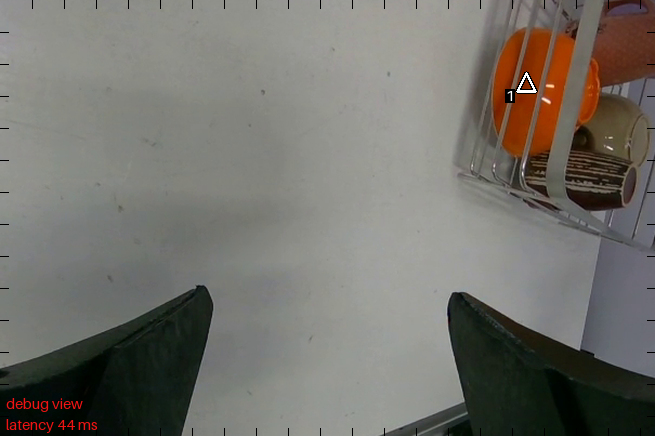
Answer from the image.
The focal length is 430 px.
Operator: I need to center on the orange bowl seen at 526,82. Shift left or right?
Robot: right
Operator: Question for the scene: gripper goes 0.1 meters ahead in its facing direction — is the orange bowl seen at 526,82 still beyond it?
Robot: yes
